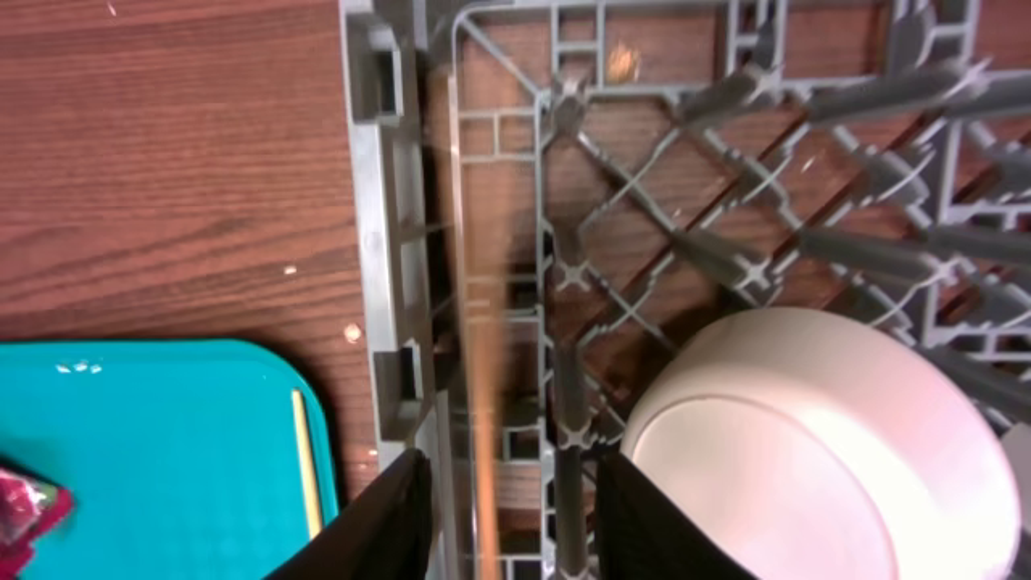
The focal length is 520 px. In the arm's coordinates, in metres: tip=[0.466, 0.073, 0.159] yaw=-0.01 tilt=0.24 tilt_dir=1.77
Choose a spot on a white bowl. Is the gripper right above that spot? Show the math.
White bowl: pixel (807, 437)
Going straight down, the gripper lands at: (529, 301)
Offset right in the picture ≈ 0.078 m
Offset up in the picture ≈ -0.014 m
Picture right, in the arm's axes = (cos(yaw), sin(yaw)) = (cos(-0.01), sin(-0.01)) = (1.000, -0.010)
Picture up, in the arm's axes = (-sin(yaw), cos(yaw)) = (0.010, 1.000)
Move = offset right × picture right + offset up × picture up = 0.078 × (1.000, -0.010) + (-0.014) × (0.010, 1.000) = (0.078, -0.015) m
Goal = tip + move = (0.466, 0.073) + (0.078, -0.015) = (0.544, 0.058) m
Distance to move = √(0.078² + (-0.015)²) = 0.079 m
Lined up (within 0.02 m)? 0.079 ≥ 0.02, so no
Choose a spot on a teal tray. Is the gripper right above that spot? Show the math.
Teal tray: pixel (149, 424)
Going straight down, the gripper lands at: (529, 301)
Offset right in the picture ≈ -0.204 m
Offset up in the picture ≈ -0.075 m
Picture right, in the arm's axes = (cos(yaw), sin(yaw)) = (cos(-0.01), sin(-0.01)) = (1.000, -0.010)
Picture up, in the arm's axes = (-sin(yaw), cos(yaw)) = (0.010, 1.000)
Move = offset right × picture right + offset up × picture up = -0.204 × (1.000, -0.010) + (-0.075) × (0.010, 1.000) = (-0.205, -0.073) m
Goal = tip + move = (0.466, 0.073) + (-0.205, -0.073) = (0.261, 0.000) m
Distance to move = √((-0.205)² + (-0.073)²) = 0.218 m
Lined up (within 0.02 m)? 0.218 ≥ 0.02, so no
